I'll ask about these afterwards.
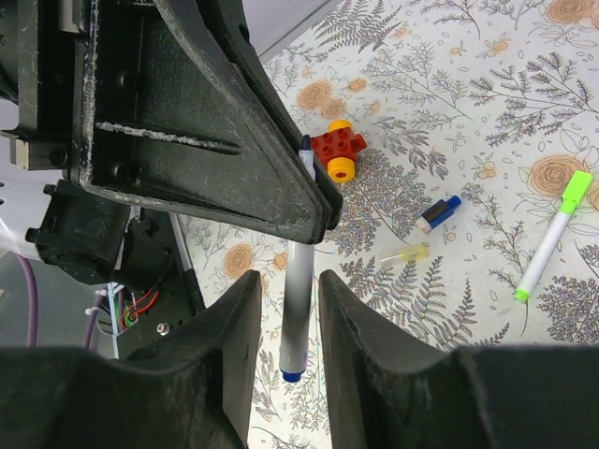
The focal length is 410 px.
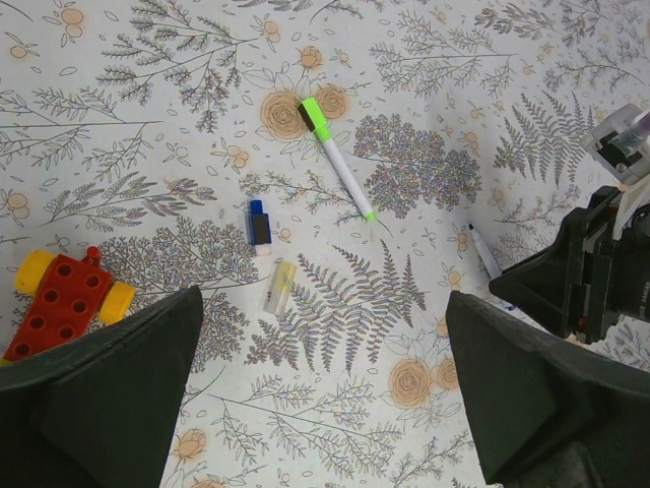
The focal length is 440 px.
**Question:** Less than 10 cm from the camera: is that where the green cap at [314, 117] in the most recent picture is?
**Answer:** No.

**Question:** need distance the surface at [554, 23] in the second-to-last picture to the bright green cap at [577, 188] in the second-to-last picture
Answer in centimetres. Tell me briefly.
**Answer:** Roughly 18.5 cm.

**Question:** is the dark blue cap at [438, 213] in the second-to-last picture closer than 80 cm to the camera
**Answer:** Yes.

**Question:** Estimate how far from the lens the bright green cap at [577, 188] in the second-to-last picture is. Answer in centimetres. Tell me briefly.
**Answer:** Looks like 29.9 cm.

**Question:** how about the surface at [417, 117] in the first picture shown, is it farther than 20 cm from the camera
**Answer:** Yes.

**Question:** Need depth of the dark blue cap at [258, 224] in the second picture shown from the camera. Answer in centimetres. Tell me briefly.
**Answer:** 31.5 cm.

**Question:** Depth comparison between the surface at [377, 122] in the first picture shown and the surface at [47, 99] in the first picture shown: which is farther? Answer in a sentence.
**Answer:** It's the surface at [377, 122] in the first picture shown.

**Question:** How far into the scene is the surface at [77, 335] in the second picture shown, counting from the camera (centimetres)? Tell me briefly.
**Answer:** Looks like 25.3 cm.

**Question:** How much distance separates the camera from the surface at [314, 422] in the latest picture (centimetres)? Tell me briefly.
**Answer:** Estimated at 32.6 cm.

